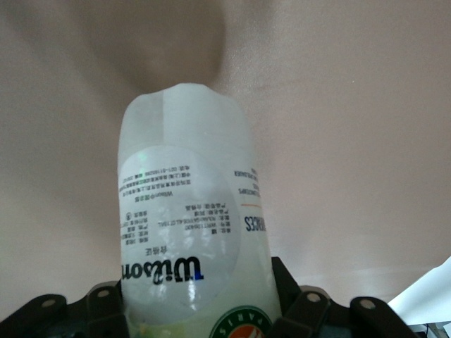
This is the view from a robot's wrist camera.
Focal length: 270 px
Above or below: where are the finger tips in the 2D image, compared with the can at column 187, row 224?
In the 2D image, the finger tips are below the can at column 187, row 224.

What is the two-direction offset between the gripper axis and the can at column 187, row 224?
Approximately 0.5 centimetres left and 4.6 centimetres up.

